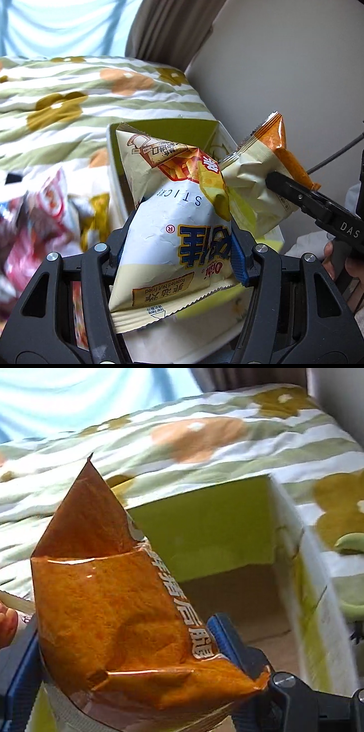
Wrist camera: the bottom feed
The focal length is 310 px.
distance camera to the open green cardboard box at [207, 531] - 0.363 m.
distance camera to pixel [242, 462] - 0.834 m.
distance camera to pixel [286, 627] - 0.324 m.
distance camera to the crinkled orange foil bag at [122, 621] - 0.089 m.
